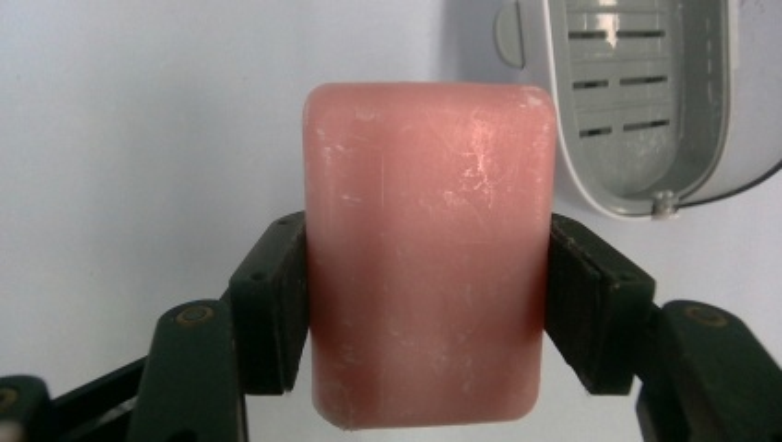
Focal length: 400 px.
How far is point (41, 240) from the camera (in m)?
0.157
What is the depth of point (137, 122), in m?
0.157
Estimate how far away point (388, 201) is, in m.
0.080
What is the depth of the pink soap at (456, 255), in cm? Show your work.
Actual size ≈ 5.1 cm
Endpoints: (308, 255), (546, 255)
Apparent size = 546 - 308 = 238 px
Depth = focal length × actual size / apparent size = 400 × 5.1 / 238 = 8.6 cm
